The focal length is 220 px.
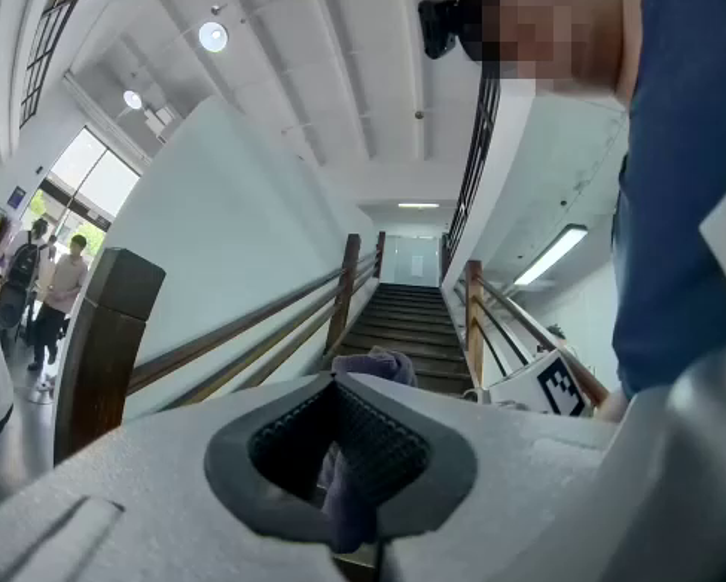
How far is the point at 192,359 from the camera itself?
708 millimetres

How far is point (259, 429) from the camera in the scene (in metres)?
0.064

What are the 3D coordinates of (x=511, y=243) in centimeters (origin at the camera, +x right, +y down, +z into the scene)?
(153.2, -45.6, 208.4)

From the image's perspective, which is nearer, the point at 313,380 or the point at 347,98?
the point at 313,380

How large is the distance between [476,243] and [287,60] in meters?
4.777

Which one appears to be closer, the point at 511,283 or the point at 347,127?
the point at 511,283

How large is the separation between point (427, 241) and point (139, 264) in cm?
582.9

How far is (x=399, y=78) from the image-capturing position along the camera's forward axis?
10.517ft

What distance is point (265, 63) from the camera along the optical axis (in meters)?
2.785

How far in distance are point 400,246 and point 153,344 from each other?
5.578 meters

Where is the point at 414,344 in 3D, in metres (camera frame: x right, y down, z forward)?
(0.549, 0.575, 2.384)

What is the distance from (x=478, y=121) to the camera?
1949mm

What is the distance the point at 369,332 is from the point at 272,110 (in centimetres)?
510.5

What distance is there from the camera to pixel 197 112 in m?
0.573

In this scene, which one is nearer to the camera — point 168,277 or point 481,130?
point 168,277

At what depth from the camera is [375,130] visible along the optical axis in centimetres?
441.8

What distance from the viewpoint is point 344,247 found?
2625 mm

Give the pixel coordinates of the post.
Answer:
(104, 332)

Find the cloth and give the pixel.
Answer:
[371,368]
